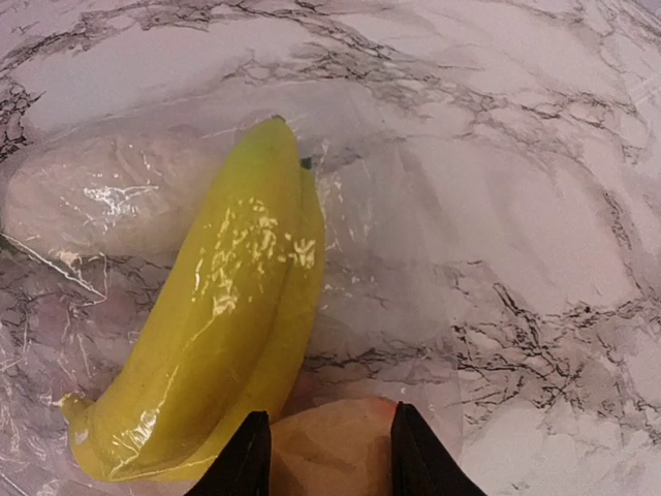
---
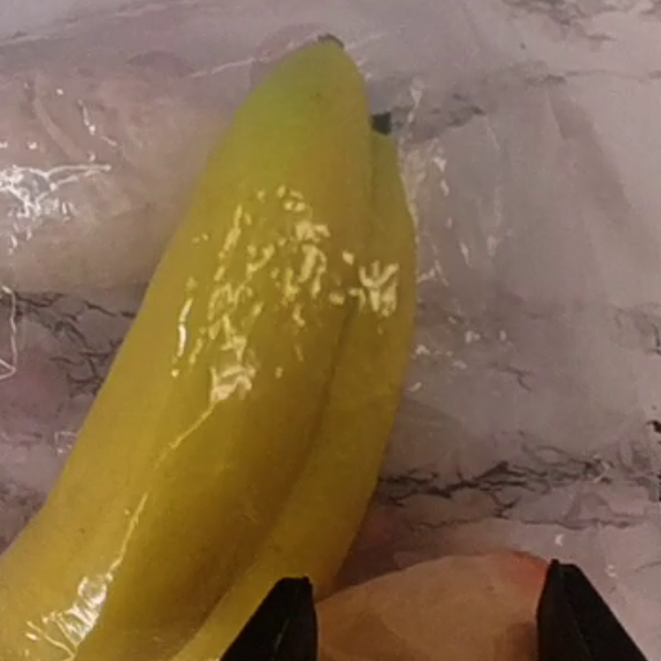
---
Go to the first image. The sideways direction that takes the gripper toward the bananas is left.
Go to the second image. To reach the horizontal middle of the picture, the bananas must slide right.
